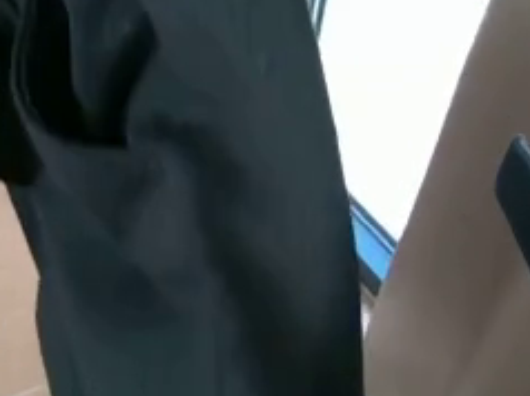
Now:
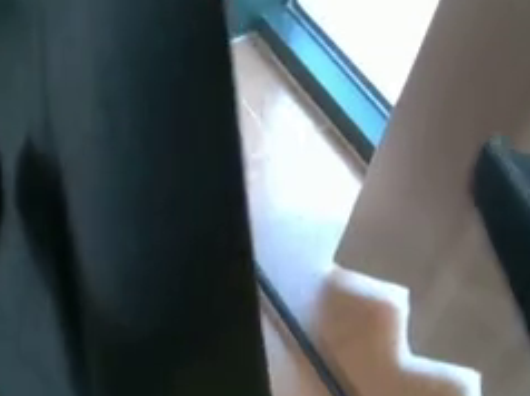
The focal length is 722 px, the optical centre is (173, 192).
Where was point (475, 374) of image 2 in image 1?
out of view
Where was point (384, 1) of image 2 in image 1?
[383, 143]
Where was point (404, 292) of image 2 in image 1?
out of view
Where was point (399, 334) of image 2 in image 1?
out of view
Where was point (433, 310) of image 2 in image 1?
out of view
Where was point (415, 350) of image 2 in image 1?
out of view
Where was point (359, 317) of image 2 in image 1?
out of view
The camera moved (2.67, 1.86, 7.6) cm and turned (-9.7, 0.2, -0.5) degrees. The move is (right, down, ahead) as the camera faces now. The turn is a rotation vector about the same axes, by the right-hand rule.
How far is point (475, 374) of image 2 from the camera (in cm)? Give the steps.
Same point in image 1: out of view, so can't triangulate
Depth: about 115.8 cm
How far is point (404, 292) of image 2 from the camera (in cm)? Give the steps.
Same point in image 1: out of view, so can't triangulate
Depth: about 126.8 cm
